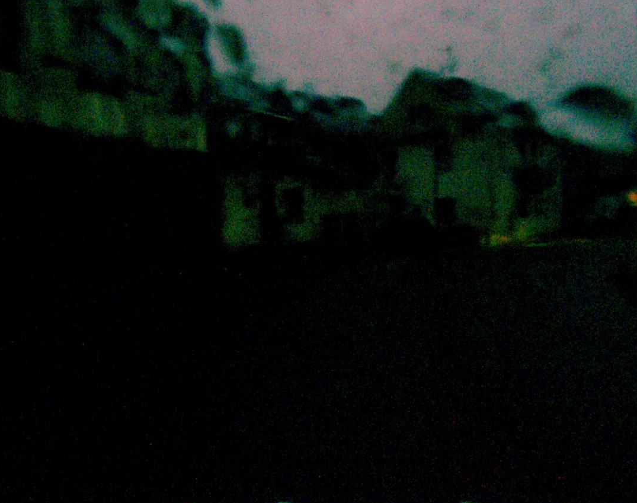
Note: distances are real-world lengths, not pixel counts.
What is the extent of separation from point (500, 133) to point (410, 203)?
6.65 meters

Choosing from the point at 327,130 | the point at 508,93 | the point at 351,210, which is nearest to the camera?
the point at 351,210

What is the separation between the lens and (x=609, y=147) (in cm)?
5359

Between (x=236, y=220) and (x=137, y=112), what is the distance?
9.75 metres

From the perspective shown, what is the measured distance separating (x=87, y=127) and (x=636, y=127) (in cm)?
5701

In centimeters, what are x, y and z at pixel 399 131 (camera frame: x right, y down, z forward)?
(500, -769, 3451)

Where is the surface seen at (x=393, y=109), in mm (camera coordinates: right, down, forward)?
(4685, -9133, 34595)

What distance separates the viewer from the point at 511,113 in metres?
34.5

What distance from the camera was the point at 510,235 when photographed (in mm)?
32372

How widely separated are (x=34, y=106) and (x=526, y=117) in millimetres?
33175

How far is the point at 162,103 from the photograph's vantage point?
33.7ft

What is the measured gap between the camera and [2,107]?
253 inches

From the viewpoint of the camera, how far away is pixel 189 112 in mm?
10363

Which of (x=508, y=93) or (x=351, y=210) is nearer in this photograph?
(x=351, y=210)

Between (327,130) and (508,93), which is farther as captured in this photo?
(508,93)

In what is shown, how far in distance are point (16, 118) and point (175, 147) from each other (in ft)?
11.8

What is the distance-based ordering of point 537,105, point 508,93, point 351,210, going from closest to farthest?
point 351,210 → point 537,105 → point 508,93

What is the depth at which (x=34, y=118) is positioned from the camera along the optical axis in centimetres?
664

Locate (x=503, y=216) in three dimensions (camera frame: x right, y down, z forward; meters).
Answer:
(10.50, -2.06, 31.81)

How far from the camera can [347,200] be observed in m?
26.4

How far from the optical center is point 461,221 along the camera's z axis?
106 feet

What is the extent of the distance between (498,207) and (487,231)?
1.54 meters
